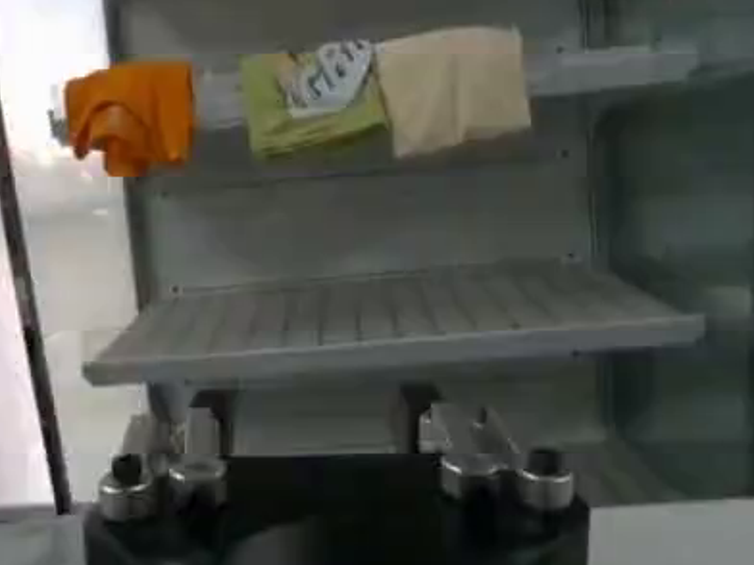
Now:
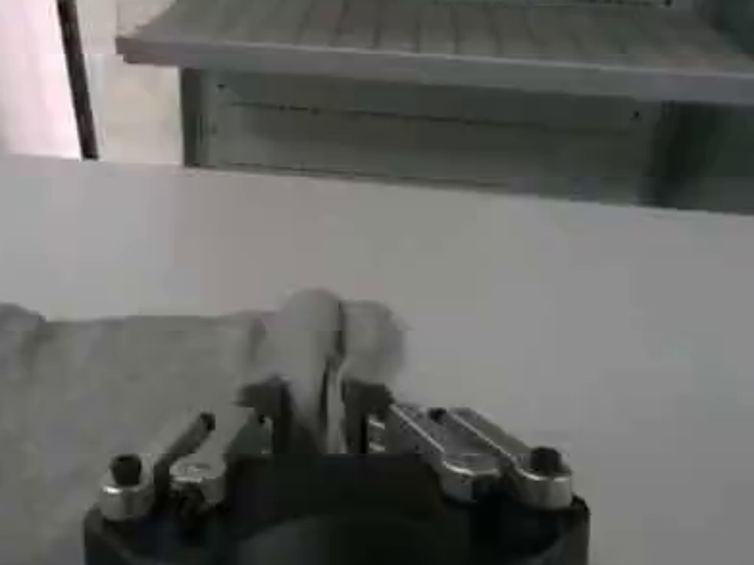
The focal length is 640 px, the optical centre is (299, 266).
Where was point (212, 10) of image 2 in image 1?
[168, 325]
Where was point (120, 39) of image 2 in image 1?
[86, 364]
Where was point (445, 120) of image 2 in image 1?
[402, 385]
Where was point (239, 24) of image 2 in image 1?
[196, 334]
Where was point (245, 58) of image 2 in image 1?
[203, 368]
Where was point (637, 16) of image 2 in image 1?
[548, 273]
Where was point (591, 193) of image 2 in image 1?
[557, 432]
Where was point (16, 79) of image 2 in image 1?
out of view
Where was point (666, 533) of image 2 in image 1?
out of view
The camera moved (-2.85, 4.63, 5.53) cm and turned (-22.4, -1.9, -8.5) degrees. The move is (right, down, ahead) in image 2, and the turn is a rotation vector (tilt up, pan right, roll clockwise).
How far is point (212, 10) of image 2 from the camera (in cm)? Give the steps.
Same point in image 1: (168, 325)
Lens distortion: small
Corrected for the turn = (168, 325) rotated by (22.4, 1.9, 8.5) degrees = (196, 50)
Parallax in y = 50 - 10 = 40 px
Pixels from centre = 50 - 266 = -216 px
Depth = (focal length · move down - pixels from centre · move ahead) / parallax = (640 · 4.63 - (-216) · 5.53) / 40 = (2963.2 - (-1194.48)) / 40 = 4157.68 / 40 = 103.9 cm
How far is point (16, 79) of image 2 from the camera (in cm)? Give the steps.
Same point in image 1: out of view, so can't triangulate
Depth ≈ 162.3 cm
